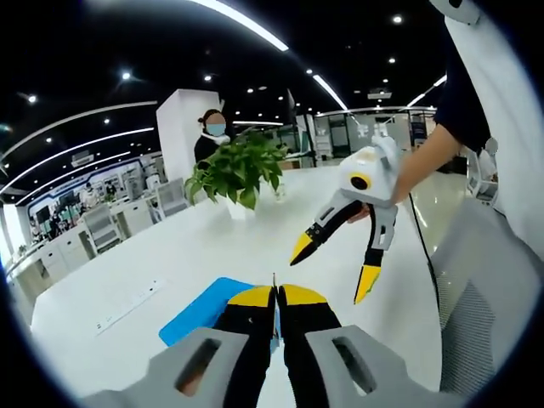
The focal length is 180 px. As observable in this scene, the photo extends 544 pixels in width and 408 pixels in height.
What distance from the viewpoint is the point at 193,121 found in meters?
2.82

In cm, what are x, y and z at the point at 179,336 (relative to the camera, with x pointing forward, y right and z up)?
(19.6, -15.1, -20.8)

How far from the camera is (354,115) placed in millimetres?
4872

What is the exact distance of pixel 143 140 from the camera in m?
4.17

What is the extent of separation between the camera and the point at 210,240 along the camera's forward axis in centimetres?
57.2

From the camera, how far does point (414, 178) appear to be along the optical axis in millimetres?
214

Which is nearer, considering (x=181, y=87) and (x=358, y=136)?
(x=181, y=87)

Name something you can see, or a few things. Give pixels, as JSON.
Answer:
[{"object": "tweezers", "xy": [273, 281]}, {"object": "person", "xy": [211, 135]}]

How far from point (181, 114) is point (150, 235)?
9.133 ft

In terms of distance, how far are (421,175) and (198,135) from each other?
3412 mm

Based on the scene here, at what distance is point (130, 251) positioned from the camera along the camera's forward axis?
0.56m

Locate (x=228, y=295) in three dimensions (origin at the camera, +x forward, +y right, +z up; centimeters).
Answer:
(29.7, -8.9, -17.0)

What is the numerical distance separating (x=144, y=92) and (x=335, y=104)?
5.24 meters

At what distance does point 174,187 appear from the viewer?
92.85 inches

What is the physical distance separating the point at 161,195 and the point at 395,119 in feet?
21.11

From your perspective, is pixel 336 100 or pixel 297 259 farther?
pixel 336 100

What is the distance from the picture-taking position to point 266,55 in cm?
240.7
